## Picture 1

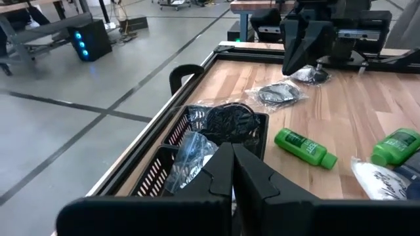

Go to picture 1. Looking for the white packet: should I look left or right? Right.
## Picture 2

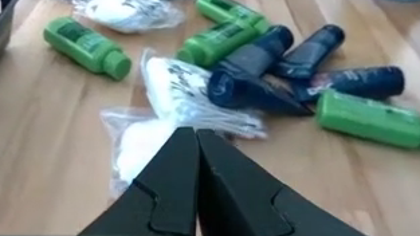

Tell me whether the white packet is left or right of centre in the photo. Left.
